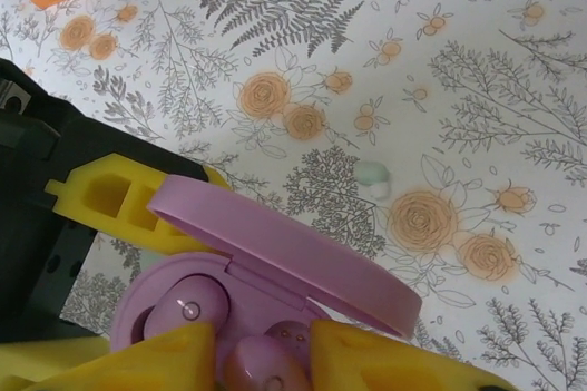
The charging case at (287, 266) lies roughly 2.8cm from the fingertips.
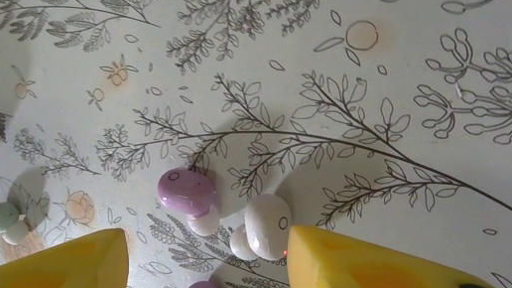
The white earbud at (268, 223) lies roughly 3.9cm from the fingertips.
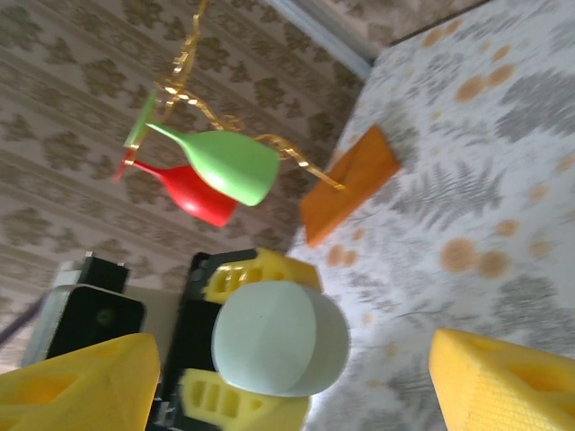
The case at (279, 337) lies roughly 3.5cm from the fingertips.
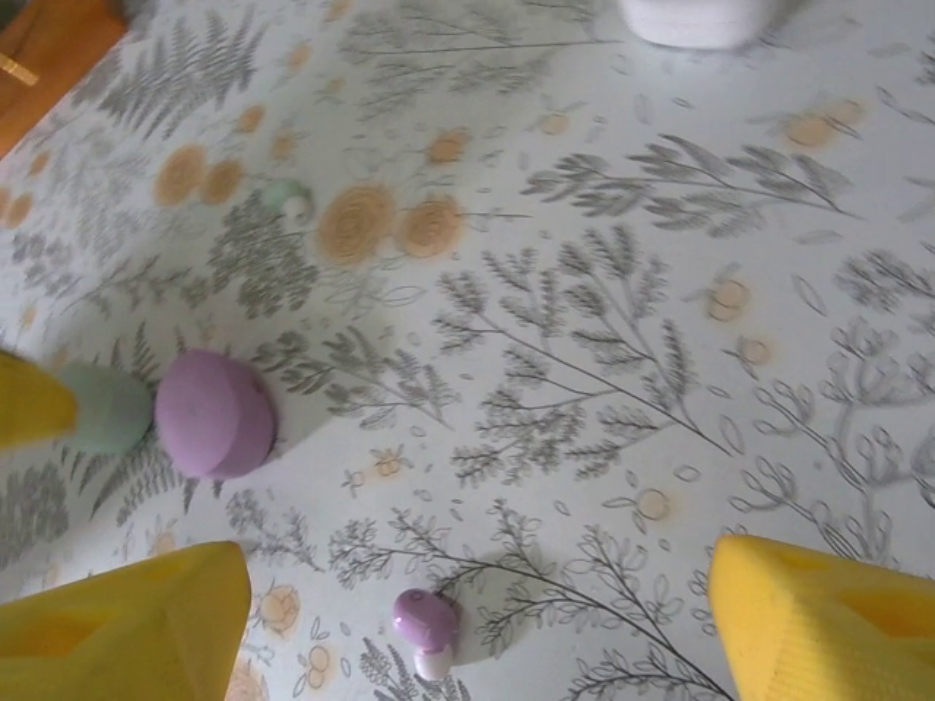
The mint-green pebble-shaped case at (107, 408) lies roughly 23.6cm from the fingertips.
